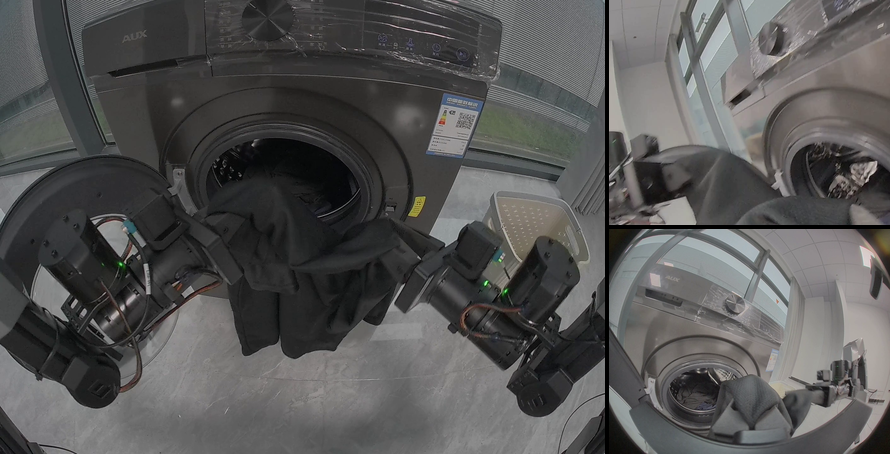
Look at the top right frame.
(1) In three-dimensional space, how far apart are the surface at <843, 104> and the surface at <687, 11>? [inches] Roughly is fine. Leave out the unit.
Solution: 122
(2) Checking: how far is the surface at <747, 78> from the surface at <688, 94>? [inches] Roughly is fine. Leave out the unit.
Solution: 120
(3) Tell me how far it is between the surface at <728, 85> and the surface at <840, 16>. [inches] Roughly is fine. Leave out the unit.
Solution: 14
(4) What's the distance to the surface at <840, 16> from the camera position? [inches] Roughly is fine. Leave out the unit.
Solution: 6
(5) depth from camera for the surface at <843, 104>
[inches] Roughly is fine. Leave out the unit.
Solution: 8
